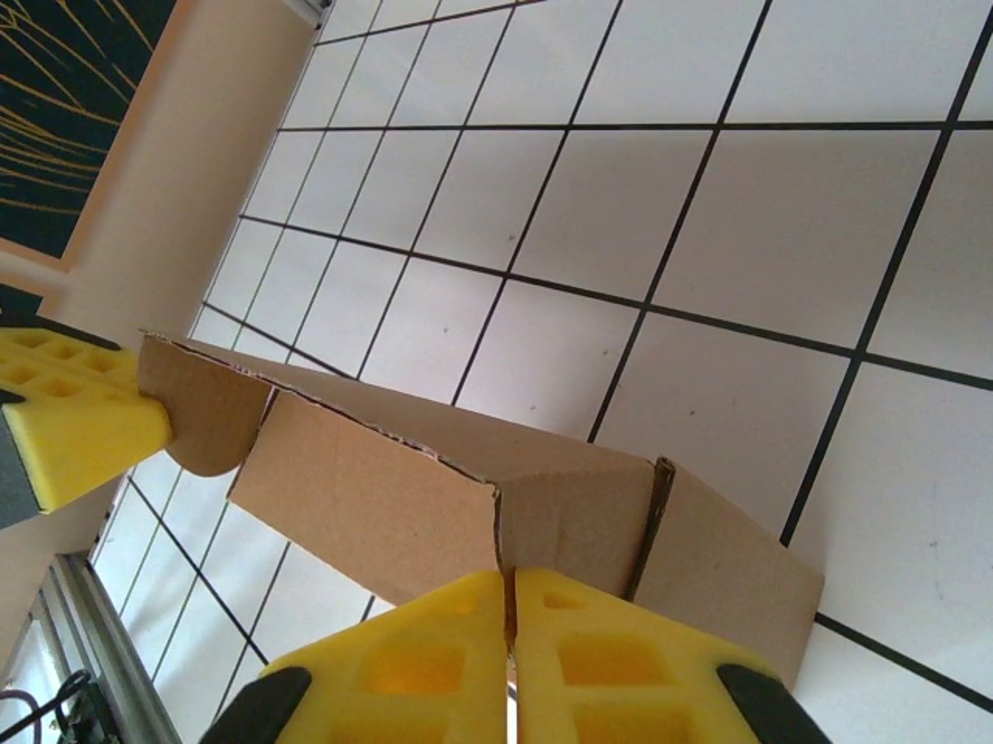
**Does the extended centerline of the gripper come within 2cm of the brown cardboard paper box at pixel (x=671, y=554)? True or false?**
false

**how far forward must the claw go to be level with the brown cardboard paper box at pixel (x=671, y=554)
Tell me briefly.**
Still 2.9cm.

